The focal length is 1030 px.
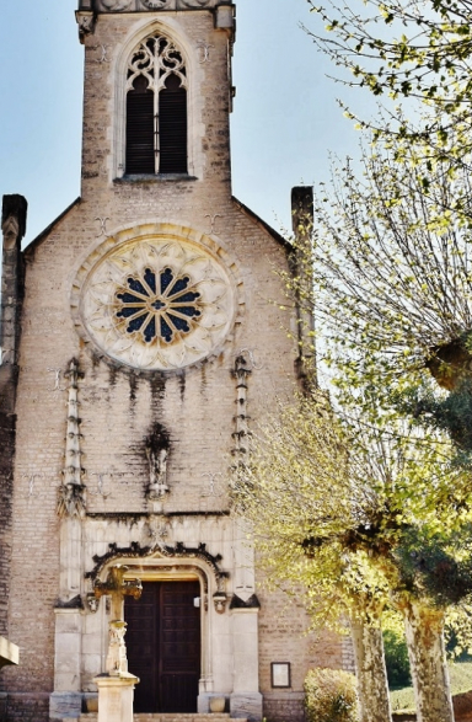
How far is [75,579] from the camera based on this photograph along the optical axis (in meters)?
21.0

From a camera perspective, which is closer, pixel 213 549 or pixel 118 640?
pixel 118 640

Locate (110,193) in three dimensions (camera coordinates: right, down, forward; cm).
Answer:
(-299, -397, 2427)

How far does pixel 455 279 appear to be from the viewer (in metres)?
12.7

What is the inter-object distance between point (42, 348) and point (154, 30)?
892cm

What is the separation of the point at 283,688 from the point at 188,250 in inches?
390

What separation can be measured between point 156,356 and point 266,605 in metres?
5.92

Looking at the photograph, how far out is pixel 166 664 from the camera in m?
21.4

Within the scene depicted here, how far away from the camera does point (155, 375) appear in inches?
887

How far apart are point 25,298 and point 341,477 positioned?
9.49 metres

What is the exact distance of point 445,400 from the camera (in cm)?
830

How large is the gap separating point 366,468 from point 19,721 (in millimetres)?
8753

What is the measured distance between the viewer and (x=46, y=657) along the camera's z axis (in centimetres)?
2059

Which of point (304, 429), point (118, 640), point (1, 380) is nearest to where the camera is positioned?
point (118, 640)

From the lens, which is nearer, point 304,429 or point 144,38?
point 304,429

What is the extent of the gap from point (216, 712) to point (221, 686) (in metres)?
0.52

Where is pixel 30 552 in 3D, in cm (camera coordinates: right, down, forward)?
(-432, 402, 2134)

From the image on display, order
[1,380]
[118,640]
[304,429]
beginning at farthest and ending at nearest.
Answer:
[1,380]
[304,429]
[118,640]

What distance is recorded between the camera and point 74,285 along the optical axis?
2344 centimetres

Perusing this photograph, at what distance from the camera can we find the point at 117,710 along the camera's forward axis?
48.8 feet

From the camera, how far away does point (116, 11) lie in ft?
84.3

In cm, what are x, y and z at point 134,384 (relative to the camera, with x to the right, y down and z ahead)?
(-222, 51, 2242)

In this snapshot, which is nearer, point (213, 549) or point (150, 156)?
point (213, 549)
